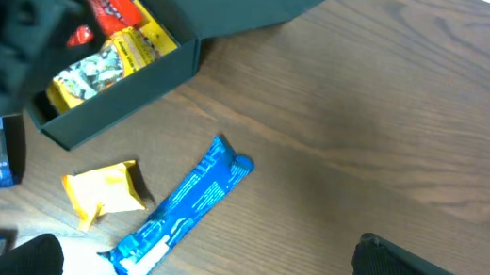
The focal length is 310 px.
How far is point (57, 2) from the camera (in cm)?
13.2
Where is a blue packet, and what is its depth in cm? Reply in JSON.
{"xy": [221, 169], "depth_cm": 32.7}
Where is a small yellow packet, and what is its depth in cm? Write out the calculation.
Pixel: (100, 190)
Edges: (72, 203), (134, 189)
Size in pixels = sqrt((134 - 72)^2 + (203 - 189)^2) = 64 px
Actual size: about 6.8 cm
Distance from the camera = focal length * actual size / size in pixels = 310 * 6.8 / 64 = 32.9 cm
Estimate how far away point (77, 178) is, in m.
0.327
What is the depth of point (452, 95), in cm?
42.1
